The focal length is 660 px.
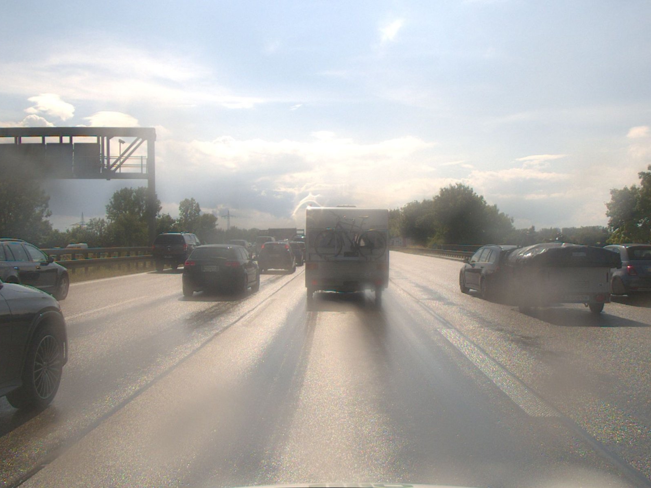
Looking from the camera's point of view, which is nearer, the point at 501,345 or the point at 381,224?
the point at 501,345

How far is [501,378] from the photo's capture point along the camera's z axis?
7.40 meters

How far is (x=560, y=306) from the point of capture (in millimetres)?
13238

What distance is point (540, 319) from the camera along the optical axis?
13.1 meters

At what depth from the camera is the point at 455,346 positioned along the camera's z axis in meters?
9.69

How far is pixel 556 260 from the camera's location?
1310 cm

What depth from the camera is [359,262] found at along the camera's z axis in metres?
16.5

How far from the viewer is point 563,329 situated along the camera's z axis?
1150 centimetres

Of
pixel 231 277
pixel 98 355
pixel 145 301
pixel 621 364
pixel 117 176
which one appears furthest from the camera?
pixel 117 176

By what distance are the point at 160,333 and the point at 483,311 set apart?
280 inches

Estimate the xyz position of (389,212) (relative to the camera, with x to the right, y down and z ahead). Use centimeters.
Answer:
(163, -75, 1674)

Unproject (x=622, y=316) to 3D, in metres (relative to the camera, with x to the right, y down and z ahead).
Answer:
(6.14, 1.42, 13.58)

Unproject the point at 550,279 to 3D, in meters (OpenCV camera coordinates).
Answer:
(4.56, 0.69, 13.30)

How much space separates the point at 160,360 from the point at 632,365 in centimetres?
592

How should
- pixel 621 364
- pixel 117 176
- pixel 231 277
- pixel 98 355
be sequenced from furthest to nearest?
pixel 117 176
pixel 231 277
pixel 98 355
pixel 621 364

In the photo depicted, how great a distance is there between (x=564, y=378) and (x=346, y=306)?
354 inches

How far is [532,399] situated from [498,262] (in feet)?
36.4

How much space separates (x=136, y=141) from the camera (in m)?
39.4

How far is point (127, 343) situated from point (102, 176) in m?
32.0

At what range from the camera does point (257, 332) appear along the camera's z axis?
10950mm

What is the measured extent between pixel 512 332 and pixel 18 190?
2550 inches

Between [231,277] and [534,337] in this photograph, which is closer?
[534,337]

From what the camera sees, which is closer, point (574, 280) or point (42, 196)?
point (574, 280)
